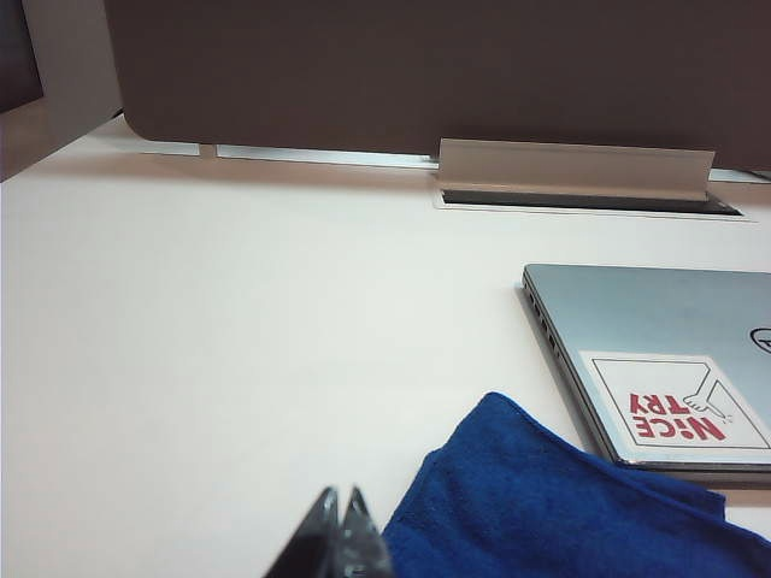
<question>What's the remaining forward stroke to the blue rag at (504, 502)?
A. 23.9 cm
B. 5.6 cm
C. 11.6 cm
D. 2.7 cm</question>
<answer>C</answer>
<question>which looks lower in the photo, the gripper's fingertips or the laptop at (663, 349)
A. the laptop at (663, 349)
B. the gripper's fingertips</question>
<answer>B</answer>
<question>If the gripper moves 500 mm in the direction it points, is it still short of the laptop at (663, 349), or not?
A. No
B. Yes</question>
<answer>A</answer>
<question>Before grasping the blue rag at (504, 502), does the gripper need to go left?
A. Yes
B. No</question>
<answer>B</answer>
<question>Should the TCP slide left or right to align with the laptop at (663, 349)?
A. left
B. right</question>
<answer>B</answer>
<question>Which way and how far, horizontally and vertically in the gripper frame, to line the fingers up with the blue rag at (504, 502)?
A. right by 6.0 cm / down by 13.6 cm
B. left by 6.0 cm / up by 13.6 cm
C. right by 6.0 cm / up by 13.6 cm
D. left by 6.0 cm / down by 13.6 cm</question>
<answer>A</answer>
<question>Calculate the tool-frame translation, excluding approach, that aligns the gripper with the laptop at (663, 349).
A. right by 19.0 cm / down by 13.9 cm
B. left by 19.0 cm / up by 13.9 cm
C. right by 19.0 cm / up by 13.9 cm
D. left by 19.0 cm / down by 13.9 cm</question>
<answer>A</answer>
